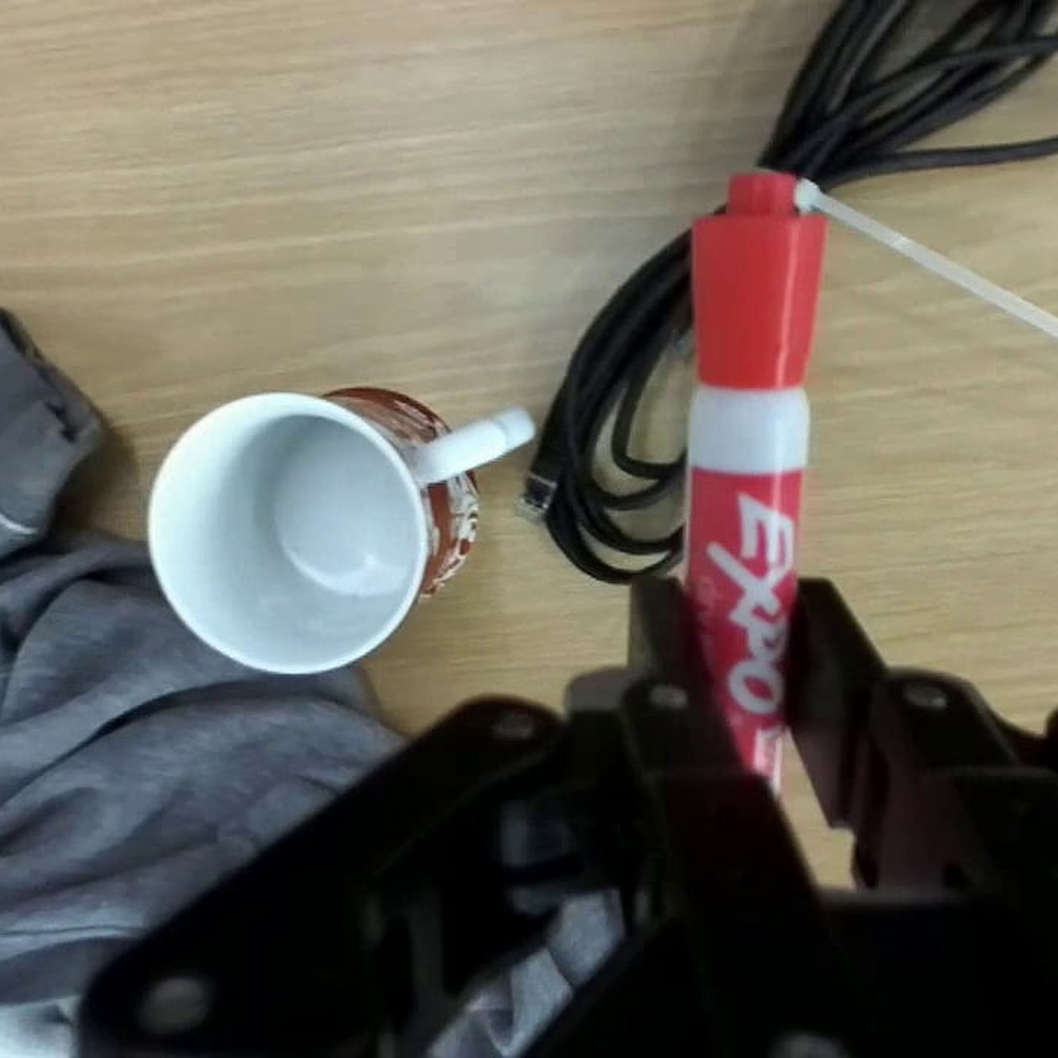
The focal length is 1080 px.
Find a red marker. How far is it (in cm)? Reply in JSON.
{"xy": [757, 244], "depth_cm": 14.1}
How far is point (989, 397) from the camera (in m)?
0.396
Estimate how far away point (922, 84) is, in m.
0.365
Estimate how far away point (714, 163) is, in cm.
39.6
